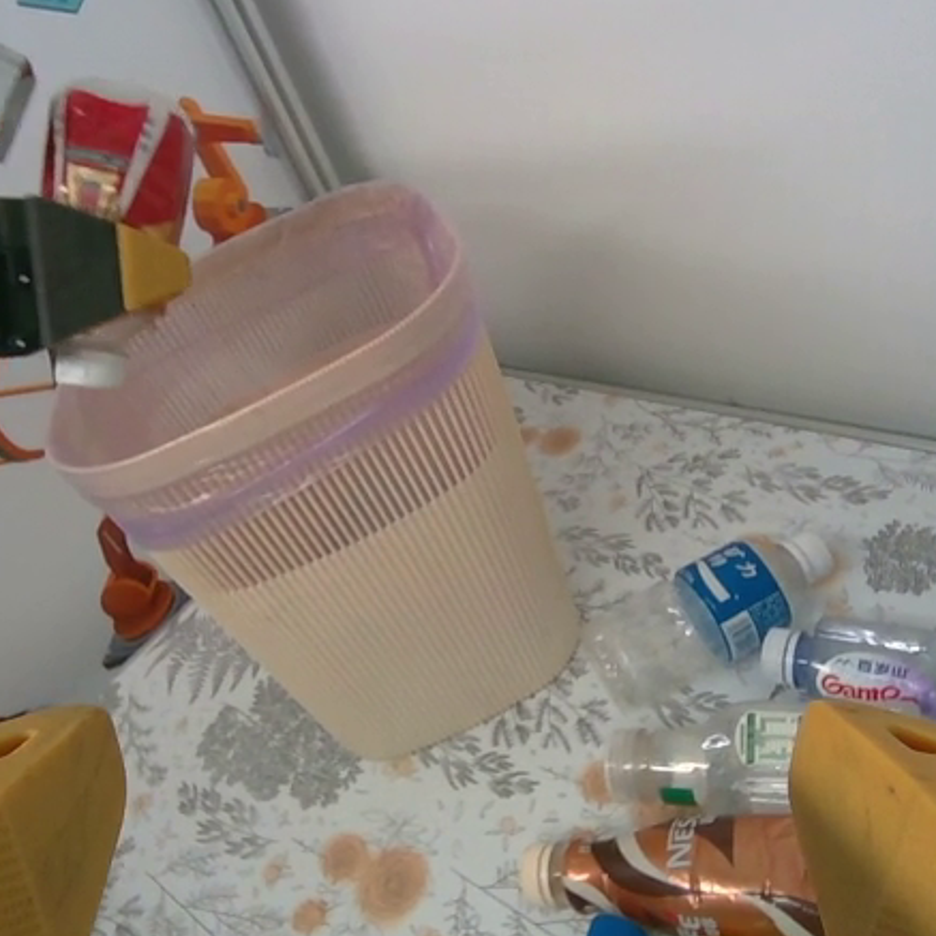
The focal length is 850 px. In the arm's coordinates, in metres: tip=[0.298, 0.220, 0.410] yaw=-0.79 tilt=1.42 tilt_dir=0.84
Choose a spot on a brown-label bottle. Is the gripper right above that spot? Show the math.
Brown-label bottle: at (686, 870)
Where the gripper would land: below the picture
Offset right in the picture ≈ -0.009 m
Offset up in the picture ≈ 0.151 m
Picture right, in the arm's axes = (cos(yaw), sin(yaw)) = (cos(-0.79), sin(-0.79)) = (0.704, -0.710)
Picture up, in the arm's axes = (-sin(yaw), cos(yaw)) = (0.710, 0.704)
Move = offset right * picture right + offset up * picture up = -0.009 * (0.704, -0.710) + 0.151 * (0.710, 0.704) = (0.101, 0.113) m
Goal = tip + move = (0.298, 0.220) + (0.101, 0.113) = (0.399, 0.333) m
Distance to move = sqrt(0.101^2 + 0.113^2) = 0.152 m
Lined up (within 0.02 m)? 0.152 >= 0.02, so no
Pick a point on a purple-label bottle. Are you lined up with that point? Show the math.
Purple-label bottle: at (879, 677)
Where the gripper would land: below the picture
Offset right in the picture ≈ 0.111 m
Offset up in the picture ≈ 0.231 m
Picture right, in the arm's axes = (cos(yaw), sin(yaw)) = (cos(-0.79), sin(-0.79)) = (0.704, -0.710)
Picture up, in the arm's axes = (-sin(yaw), cos(yaw)) = (0.710, 0.704)
Move = offset right * picture right + offset up * picture up = 0.111 * (0.704, -0.710) + 0.231 * (0.710, 0.704) = (0.242, 0.084) m
Goal = tip + move = (0.298, 0.220) + (0.242, 0.084) = (0.540, 0.304) m
Distance to move = sqrt(0.242^2 + 0.084^2) = 0.256 m
Lined up (within 0.02 m)? 0.256 >= 0.02, so no
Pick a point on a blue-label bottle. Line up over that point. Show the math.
Blue-label bottle: at (729, 592)
Where the gripper would land: below the picture
Offset right in the picture ≈ 0.052 m
Offset up in the picture ≈ 0.304 m
Picture right, in the arm's axes = (cos(yaw), sin(yaw)) = (cos(-0.79), sin(-0.79)) = (0.704, -0.710)
Picture up, in the arm's axes = (-sin(yaw), cos(yaw)) = (0.710, 0.704)
Move = offset right * picture right + offset up * picture up = 0.052 * (0.704, -0.710) + 0.304 * (0.710, 0.704) = (0.252, 0.177) m
Goal = tip + move = (0.298, 0.220) + (0.252, 0.177) = (0.550, 0.397) m
Distance to move = sqrt(0.252^2 + 0.177^2) = 0.308 m
Already lined up (within 0.02 m)? 0.308 >= 0.02, so no
